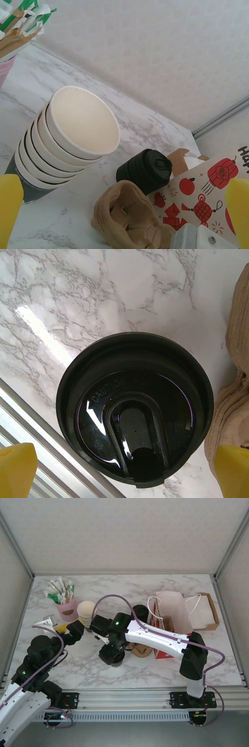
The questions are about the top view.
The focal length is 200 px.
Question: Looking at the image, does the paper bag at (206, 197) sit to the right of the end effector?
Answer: yep

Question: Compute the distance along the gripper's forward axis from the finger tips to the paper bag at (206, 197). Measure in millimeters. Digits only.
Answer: 212

